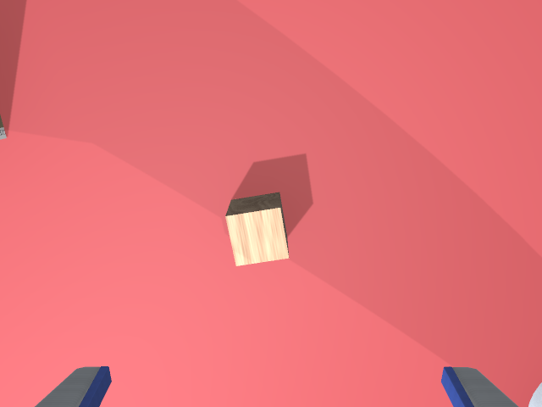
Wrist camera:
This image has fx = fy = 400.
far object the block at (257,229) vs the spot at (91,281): the spot at (91,281)
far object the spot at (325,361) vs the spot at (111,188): the spot at (325,361)
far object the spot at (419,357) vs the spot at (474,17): the spot at (419,357)
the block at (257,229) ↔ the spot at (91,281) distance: 5 inches
